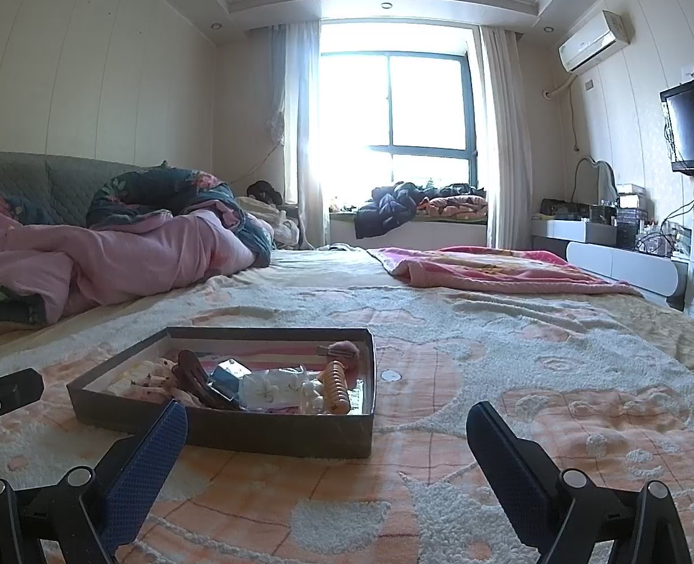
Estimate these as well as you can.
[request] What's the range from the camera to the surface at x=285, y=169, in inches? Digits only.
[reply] 111.0
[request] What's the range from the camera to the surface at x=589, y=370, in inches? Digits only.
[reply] 14.3
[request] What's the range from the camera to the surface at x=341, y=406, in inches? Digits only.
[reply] 9.8
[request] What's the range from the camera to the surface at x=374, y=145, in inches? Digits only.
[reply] 133.3
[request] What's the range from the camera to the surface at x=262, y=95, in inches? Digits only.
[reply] 111.2
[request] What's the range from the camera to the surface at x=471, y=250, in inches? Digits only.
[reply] 68.9
